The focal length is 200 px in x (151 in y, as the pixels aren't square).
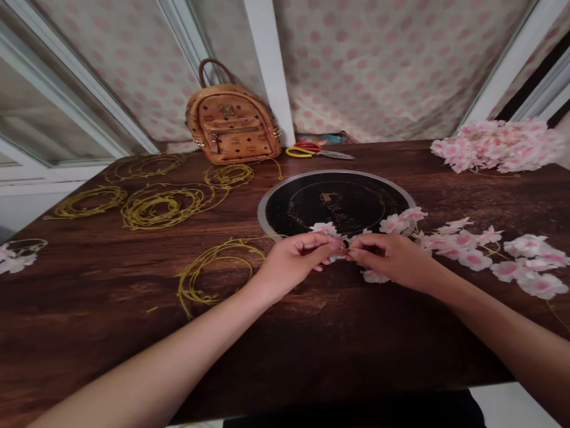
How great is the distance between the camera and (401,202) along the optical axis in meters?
0.383

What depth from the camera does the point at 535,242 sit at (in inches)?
9.03

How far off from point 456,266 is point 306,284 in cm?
22.7

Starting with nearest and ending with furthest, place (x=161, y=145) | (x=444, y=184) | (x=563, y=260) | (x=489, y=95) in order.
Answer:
1. (x=563, y=260)
2. (x=444, y=184)
3. (x=489, y=95)
4. (x=161, y=145)

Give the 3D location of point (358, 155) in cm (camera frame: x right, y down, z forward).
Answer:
(20.8, -21.9, 54.9)

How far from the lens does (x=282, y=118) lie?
0.568 m

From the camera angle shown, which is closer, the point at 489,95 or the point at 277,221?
the point at 277,221

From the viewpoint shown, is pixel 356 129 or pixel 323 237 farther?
pixel 356 129

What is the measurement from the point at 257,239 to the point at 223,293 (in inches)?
4.52

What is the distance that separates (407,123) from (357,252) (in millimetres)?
698

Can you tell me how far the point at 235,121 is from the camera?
50.7 centimetres

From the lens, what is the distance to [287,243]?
0.870 feet

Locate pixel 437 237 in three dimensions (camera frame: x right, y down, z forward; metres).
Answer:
(0.218, 0.045, 0.256)

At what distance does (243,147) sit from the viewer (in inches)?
20.72

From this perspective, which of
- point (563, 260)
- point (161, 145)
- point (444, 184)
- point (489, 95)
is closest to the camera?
point (563, 260)

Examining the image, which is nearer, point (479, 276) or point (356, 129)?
point (479, 276)

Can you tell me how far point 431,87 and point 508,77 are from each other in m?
0.190

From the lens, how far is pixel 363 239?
25.0cm

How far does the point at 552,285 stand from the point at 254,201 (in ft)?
1.563

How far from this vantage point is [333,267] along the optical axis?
0.983 feet

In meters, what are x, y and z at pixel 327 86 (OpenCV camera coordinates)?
(0.124, -0.484, 0.569)

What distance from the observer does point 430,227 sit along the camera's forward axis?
1.071 ft

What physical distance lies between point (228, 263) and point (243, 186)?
0.804 ft
